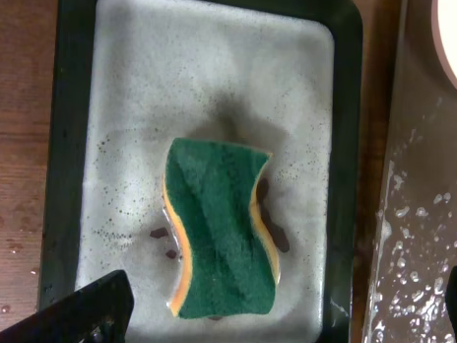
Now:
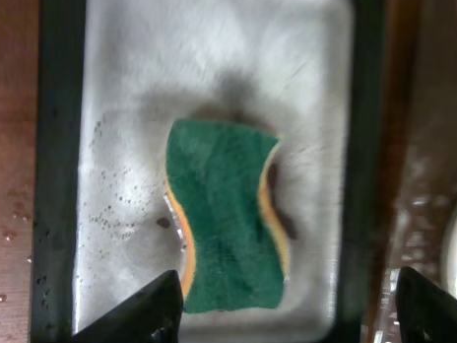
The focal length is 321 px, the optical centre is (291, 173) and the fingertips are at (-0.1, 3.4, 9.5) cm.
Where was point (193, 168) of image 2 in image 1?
[190, 182]
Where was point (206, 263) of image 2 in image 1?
[201, 271]
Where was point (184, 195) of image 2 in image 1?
[182, 208]
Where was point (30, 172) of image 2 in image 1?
[38, 189]
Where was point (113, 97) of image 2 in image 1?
[117, 118]
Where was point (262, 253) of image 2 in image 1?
[253, 261]
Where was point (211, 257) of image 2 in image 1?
[206, 265]
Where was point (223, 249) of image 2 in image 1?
[217, 258]
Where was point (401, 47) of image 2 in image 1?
[378, 72]
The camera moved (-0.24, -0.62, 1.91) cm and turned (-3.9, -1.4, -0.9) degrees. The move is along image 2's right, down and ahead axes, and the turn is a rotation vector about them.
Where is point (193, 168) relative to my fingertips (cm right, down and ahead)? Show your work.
Same point in image 1: (190, 182)
Lens distortion: small
Without the rotation = (190, 182) rotated by (3.9, 1.4, 0.9) degrees = (199, 159)
Parallax in y = 159 - 168 = -9 px, too small to triangulate
Depth ≈ 19.2 cm
Right of the camera = (x - centre x) · depth / focal length = (193 - 291) · 19.2 / 321 = -5.9 cm
Down from the camera = (y - centre y) · depth / focal length = (168 - 173) · 19.2 / 321 = -0.3 cm
From the fingertips = (right, down, depth) - fingertips = (-5.9, -0.3, 19.2) - (-0.1, 3.4, 9.5) = (-5.8, -3.7, 9.7) cm
Between the fingers? no
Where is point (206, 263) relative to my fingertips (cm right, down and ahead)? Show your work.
Same point in image 1: (201, 271)
Lens distortion: small
Without the rotation = (201, 271) rotated by (3.9, 1.4, 0.9) degrees = (210, 246)
Parallax in y = 246 - 263 = -17 px
Pixels from centre = 246 - 173 = 73 px
Depth = (focal length · move down - pixels from centre · move ahead) / parallax = (321 · (-0.62) - 73 · 1.91) / (-17) = (-199.02 - 139.43) / (-17) = -338.45 / (-17) = 19.9 cm
Right of the camera = (x - centre x) · depth / focal length = (206 - 291) · 19.9 / 321 = -5.3 cm
Down from the camera = (y - centre y) · depth / focal length = (263 - 173) · 19.9 / 321 = 5.6 cm
From the fingertips = (right, down, depth) - fingertips = (-5.3, 5.6, 19.9) - (-0.1, 3.4, 9.5) = (-5.2, 2.2, 10.4) cm
Between the fingers? no
